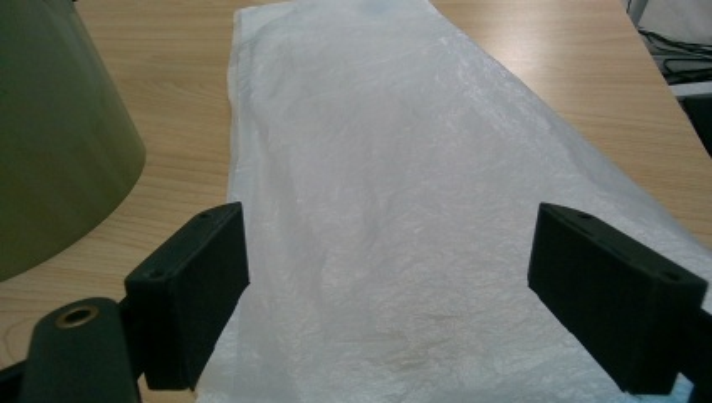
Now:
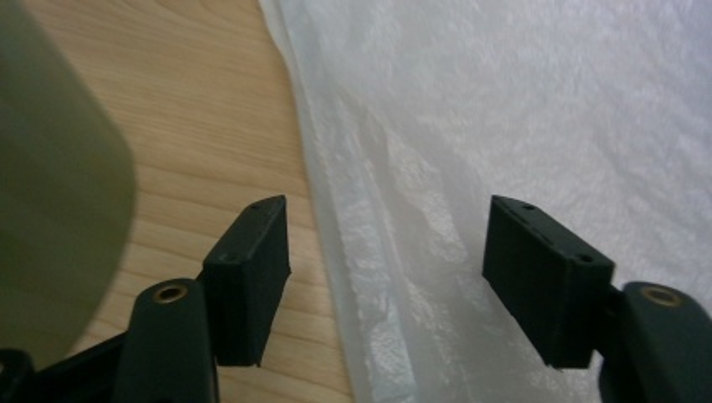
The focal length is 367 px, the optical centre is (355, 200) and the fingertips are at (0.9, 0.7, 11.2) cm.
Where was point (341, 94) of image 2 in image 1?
[255, 118]
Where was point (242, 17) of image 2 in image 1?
[218, 90]
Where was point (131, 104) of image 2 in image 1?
[151, 130]
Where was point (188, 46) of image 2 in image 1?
[186, 103]
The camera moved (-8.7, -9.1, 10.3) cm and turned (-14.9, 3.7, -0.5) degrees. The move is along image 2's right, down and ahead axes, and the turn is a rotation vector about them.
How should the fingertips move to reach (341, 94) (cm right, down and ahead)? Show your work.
Match in image 1: (255, 118)
Lens distortion: small
Corrected for the turn = (255, 118) rotated by (14.9, -3.7, 0.5) degrees = (218, 5)
Shift in x = 218 - 341 = -123 px
Pixels from centre = 218 - 355 = -137 px
Depth = (focal length * move right - pixels from centre * move ahead) / shift = (367 * (-8.7) - (-137) * 10.3) / (-123) = (-3192.9 - (-1411.1)) / (-123) = -1781.8 / (-123) = 14.5 cm
Right of the camera = (x - centre x) * depth / focal length = (341 - 355) * 14.5 / 367 = -0.6 cm
Down from the camera = (y - centre y) * depth / focal length = (94 - 200) * 14.5 / 367 = -4.2 cm
From the fingertips = (right, down, depth) - fingertips = (-0.6, -4.2, 14.5) - (0.9, 0.7, 11.2) = (-1.5, -4.9, 3.3) cm
Between the fingers? no
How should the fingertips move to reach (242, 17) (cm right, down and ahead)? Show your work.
Match in image 1: (218, 90)
Lens distortion: small
Corrected for the turn = (218, 90) rotated by (14.9, -3.7, 0.5) degrees = (172, -33)
Shift in x = 172 - 242 = -70 px
Pixels from centre = 172 - 355 = -183 px
Depth = (focal length * move right - pixels from centre * move ahead) / shift = (367 * (-8.7) - (-183) * 10.3) / (-70) = (-3192.9 - (-1884.9)) / (-70) = -1308 / (-70) = 18.7 cm
Right of the camera = (x - centre x) * depth / focal length = (242 - 355) * 18.7 / 367 = -5.8 cm
Down from the camera = (y - centre y) * depth / focal length = (17 - 200) * 18.7 / 367 = -9.3 cm
From the fingertips = (right, down, depth) - fingertips = (-5.8, -9.3, 18.7) - (0.9, 0.7, 11.2) = (-6.7, -10.0, 7.5) cm
Between the fingers? no
